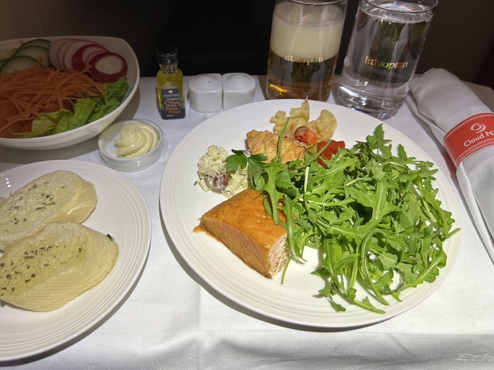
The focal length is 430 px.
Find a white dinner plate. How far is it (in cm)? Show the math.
Location: (296, 276)
Edges: (165, 169), (430, 292)
Size in pixels = √((430 - 165)² + (292 - 169)²) = 292 px
Actual size ≈ 20.3 cm
Depth = focal length × actual size / size in pixels = 430 × 20.3 / 292 = 29.9 cm
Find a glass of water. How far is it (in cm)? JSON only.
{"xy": [385, 46], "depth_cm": 36.4}
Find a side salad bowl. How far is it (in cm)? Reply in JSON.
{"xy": [50, 140], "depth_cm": 33.8}
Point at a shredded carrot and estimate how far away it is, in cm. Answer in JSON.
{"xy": [34, 90], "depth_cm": 37.7}
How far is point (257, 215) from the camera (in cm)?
29.2
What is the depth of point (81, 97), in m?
0.38
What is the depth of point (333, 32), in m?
0.37
